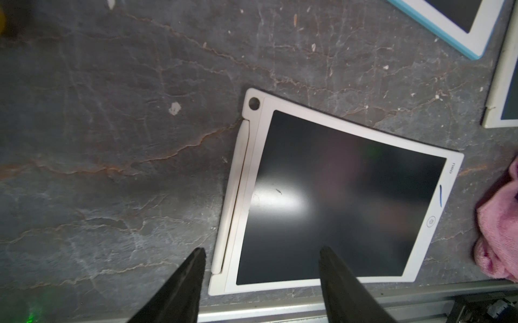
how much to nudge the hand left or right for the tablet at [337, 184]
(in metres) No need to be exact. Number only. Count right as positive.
+0.07
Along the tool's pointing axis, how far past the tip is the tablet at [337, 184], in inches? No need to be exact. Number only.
3
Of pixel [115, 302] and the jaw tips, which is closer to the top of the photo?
the jaw tips
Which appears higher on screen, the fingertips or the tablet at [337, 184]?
the tablet at [337, 184]
